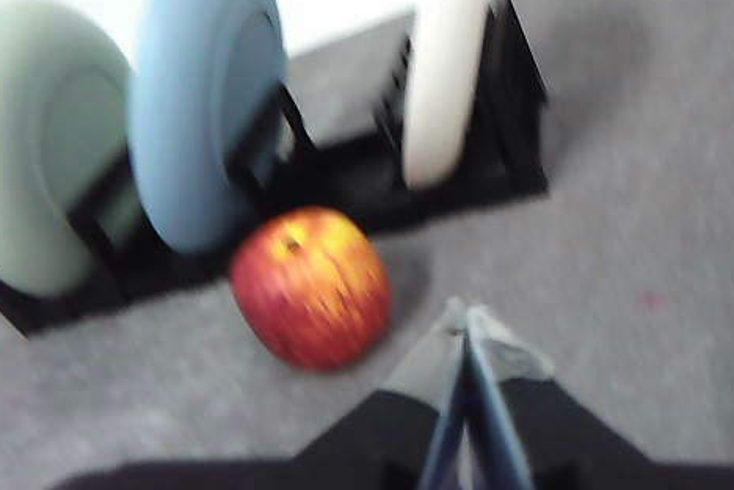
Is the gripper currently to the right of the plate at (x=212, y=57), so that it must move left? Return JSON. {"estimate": true}
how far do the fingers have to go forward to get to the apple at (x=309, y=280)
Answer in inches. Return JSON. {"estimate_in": 6.8}
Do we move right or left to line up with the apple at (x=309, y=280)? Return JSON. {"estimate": "left"}
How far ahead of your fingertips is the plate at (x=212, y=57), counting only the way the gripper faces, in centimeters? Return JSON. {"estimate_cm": 25.9}
